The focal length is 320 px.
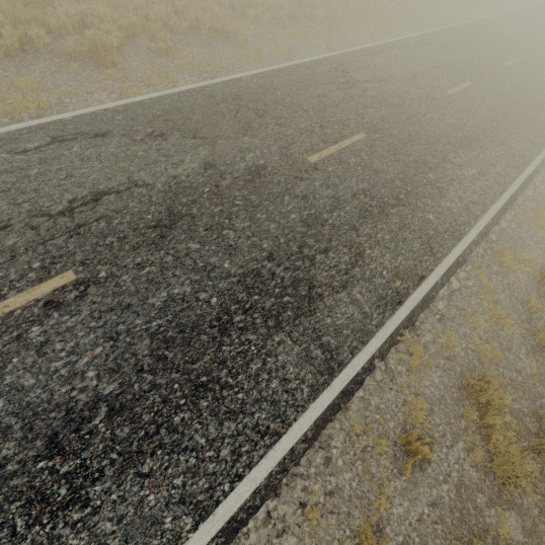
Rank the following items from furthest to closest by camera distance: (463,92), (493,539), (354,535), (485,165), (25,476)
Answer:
(463,92), (485,165), (493,539), (354,535), (25,476)

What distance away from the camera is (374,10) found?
15562mm

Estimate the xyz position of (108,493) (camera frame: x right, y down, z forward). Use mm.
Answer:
(-1722, 2337, 3387)

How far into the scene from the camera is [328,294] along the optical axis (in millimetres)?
5434

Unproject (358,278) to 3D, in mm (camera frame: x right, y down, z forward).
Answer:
(1537, 106, 5775)

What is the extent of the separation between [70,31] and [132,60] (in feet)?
6.07

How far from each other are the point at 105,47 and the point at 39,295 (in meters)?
6.74

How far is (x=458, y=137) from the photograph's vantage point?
31.4 ft

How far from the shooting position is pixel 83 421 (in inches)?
145

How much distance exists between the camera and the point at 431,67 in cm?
1224

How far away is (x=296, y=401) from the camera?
14.3 feet

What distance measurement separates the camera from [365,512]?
3.95m

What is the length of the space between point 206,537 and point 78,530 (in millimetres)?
1264

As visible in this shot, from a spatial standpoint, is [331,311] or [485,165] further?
[485,165]

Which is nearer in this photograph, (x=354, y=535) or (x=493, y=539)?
(x=354, y=535)

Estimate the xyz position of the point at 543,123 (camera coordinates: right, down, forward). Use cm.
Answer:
(987, -543, 1178)

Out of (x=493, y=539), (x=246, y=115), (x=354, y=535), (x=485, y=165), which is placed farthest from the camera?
(x=485, y=165)

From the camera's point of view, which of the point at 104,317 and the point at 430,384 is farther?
the point at 430,384

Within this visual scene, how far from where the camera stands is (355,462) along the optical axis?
425 cm

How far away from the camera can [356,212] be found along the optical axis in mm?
6706

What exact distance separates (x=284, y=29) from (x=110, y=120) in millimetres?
8370

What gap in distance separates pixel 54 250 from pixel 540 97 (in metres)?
17.6

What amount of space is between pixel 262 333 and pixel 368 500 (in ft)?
8.28
